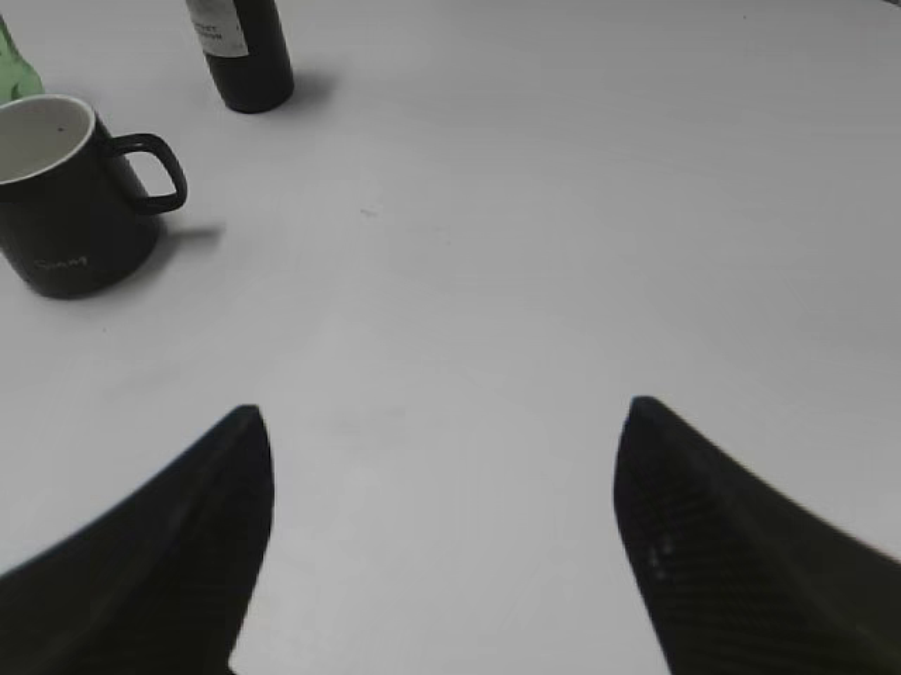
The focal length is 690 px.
> My fingers vs the mug: how far apart, left to right (millimetres)?
198 mm left
> Along the line the hand is pointing, how far ahead of the fingertips does the mug lie (millimetres)?
278 mm
